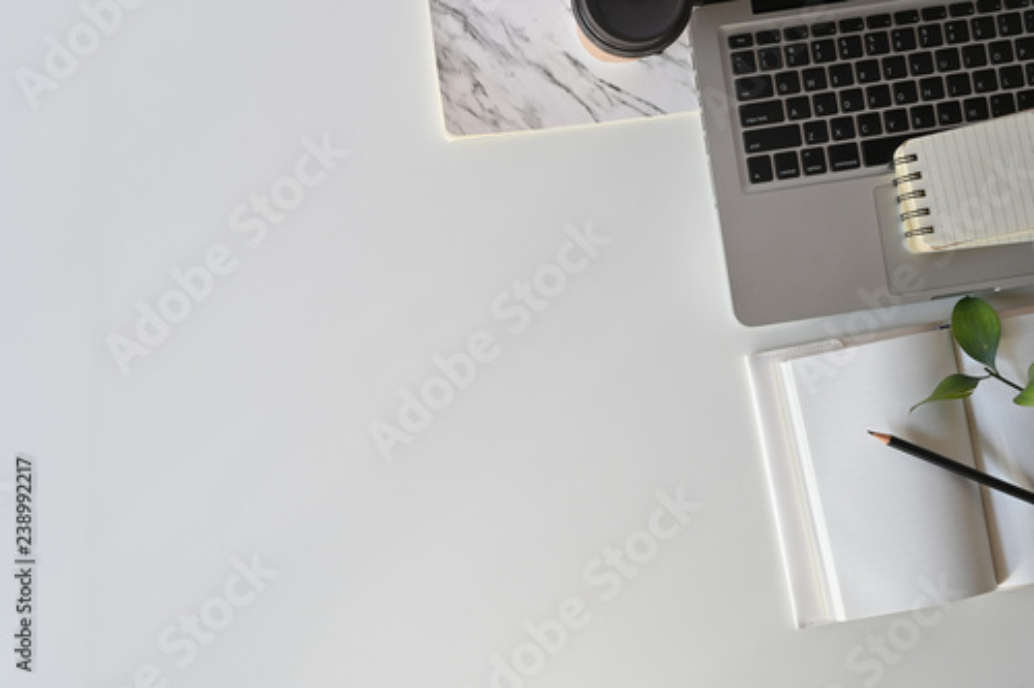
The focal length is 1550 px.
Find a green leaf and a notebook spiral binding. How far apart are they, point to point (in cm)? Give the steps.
Green leaf: at (977, 329), depth ≈ 110.1 cm
Notebook spiral binding: at (910, 195), depth ≈ 111.2 cm
Gap in the image plane ≈ 10.6 cm
Depth gap = 111.2 - 110.1 = 1.1 cm
Distance = √(gap in the image plane² + depth gap²) = √(10.6² + 1.1²) = 10.7 cm
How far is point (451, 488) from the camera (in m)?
1.156
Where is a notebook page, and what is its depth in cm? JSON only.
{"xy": [888, 486], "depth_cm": 111.8}
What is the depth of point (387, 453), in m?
1.156
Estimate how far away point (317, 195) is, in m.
1.168
